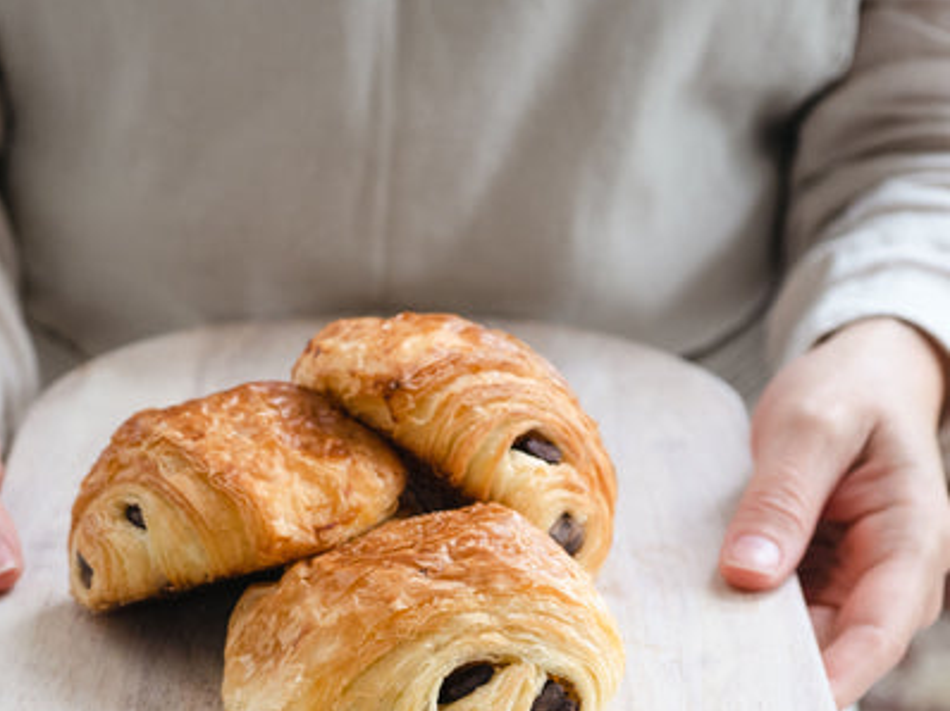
How far away from the viewer does the golden flaky pastry at pixel (423,647) sit?
a. 34.6cm b. 67.0cm c. 17.9cm

b.

Tell me the distance from the viewpoint to the spot at pixel (614,141).
a. 89.2cm b. 42.6cm c. 9.7cm d. 20.3cm

a.

depth of the spot at pixel (261,94)
a. 131.8cm b. 88.4cm c. 59.3cm

b.

